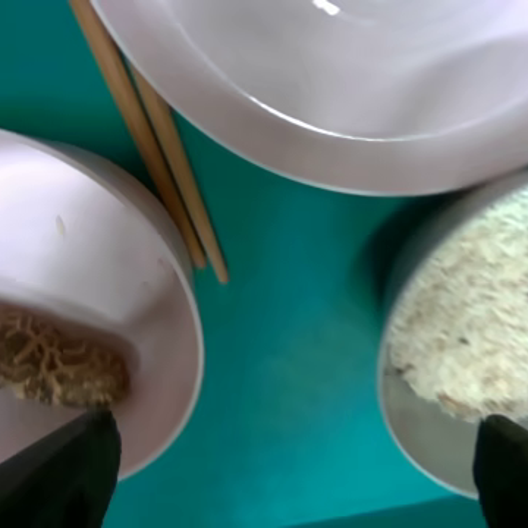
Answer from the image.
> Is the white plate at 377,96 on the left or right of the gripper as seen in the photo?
right
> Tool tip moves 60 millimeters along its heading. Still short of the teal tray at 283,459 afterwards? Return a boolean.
true
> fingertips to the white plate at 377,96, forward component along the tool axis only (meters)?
0.091 meters
